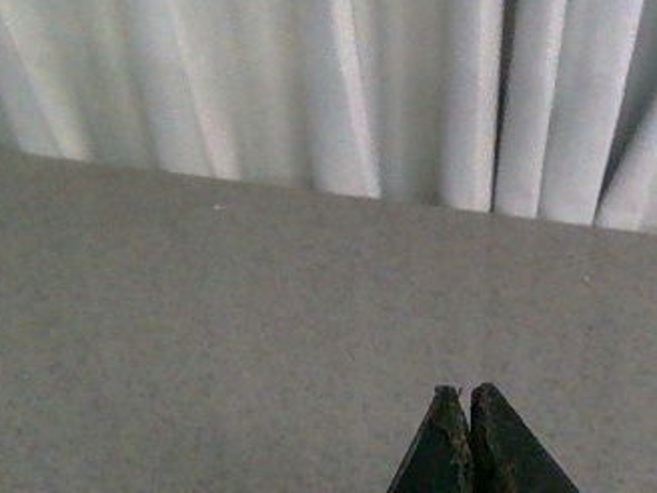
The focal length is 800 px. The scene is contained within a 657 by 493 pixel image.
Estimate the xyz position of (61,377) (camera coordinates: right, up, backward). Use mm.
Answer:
(-154, -76, -478)

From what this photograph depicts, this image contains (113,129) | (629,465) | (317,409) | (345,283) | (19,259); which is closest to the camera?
(629,465)

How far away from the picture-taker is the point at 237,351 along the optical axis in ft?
1.590

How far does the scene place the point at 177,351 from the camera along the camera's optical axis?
1.605ft

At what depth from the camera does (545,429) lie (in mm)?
411

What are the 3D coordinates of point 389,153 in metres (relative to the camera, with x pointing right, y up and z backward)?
(0.047, 0.071, -0.610)

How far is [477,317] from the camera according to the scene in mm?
491

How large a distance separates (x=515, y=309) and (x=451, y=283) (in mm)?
48

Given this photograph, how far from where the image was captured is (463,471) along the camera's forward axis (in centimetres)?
8.1

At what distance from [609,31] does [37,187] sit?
463 millimetres

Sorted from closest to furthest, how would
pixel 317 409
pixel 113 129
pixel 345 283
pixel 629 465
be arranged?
1. pixel 629 465
2. pixel 317 409
3. pixel 345 283
4. pixel 113 129

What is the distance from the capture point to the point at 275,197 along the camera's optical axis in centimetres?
63.3

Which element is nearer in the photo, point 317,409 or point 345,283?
point 317,409

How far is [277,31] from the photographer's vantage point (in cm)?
57.7

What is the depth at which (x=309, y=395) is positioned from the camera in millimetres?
449

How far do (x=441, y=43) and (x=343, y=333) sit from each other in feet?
0.682

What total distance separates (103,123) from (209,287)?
0.759ft

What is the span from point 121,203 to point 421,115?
0.245 metres

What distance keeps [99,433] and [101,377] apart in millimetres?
44

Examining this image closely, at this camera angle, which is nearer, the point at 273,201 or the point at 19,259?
the point at 19,259

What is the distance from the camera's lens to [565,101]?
50.5cm

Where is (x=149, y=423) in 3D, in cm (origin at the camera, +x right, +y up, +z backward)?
(-9.6, -9.5, -44.1)

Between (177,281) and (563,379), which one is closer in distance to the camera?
(563,379)
